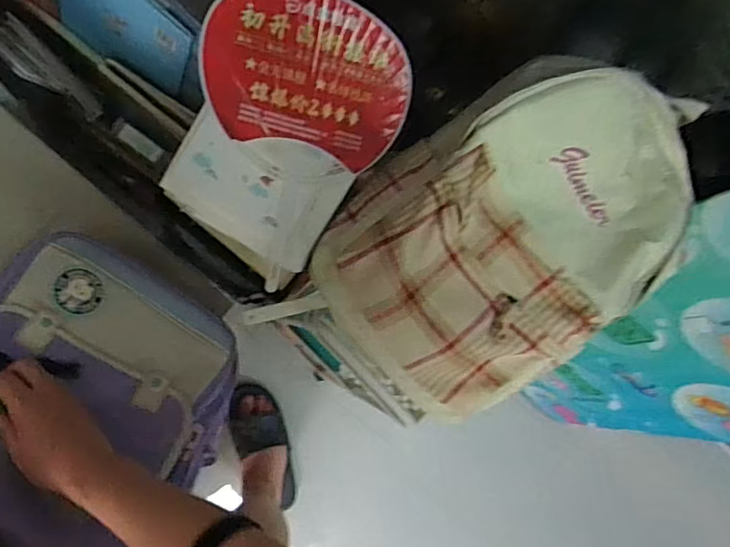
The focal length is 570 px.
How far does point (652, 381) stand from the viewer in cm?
101.8

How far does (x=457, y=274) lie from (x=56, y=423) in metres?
0.43

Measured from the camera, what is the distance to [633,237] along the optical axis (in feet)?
2.25

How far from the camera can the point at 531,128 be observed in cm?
63.3

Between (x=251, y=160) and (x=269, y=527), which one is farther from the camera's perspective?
(x=269, y=527)

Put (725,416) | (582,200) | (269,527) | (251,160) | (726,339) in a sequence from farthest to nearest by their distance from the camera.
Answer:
(269,527) > (725,416) > (726,339) > (582,200) > (251,160)

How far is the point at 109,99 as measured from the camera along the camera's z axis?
0.95 m

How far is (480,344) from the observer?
629mm

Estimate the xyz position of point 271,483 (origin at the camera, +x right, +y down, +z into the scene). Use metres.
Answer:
(-0.203, 0.452, 1.178)

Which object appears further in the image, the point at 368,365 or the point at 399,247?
the point at 368,365

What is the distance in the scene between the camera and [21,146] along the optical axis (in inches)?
27.54

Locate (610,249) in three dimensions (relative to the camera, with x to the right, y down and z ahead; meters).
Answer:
(0.270, -0.023, 0.687)

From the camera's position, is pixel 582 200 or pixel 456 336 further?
pixel 582 200

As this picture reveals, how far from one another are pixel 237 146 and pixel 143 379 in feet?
0.94

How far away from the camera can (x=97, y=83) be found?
94.8cm

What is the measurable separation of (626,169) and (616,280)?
0.12m

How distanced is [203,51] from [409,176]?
0.813ft

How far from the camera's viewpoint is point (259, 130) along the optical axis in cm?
60.4

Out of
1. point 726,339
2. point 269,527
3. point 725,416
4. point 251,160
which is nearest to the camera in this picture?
point 251,160

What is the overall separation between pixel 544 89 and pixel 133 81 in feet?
1.86

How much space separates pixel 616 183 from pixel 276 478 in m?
0.89

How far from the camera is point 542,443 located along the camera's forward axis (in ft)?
4.83

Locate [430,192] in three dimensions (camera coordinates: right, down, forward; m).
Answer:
(0.063, -0.080, 0.604)
